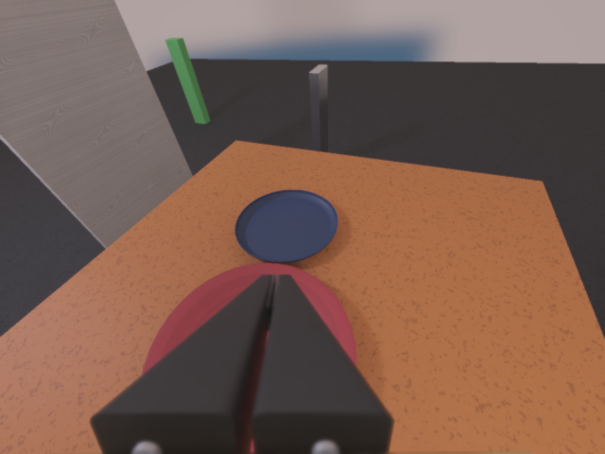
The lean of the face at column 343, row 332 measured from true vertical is 75°.
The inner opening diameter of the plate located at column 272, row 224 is 16 centimeters.
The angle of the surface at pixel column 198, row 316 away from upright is 73°.
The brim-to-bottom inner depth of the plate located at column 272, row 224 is 1 centimeter.
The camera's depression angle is 45°.
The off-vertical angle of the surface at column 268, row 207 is 89°.
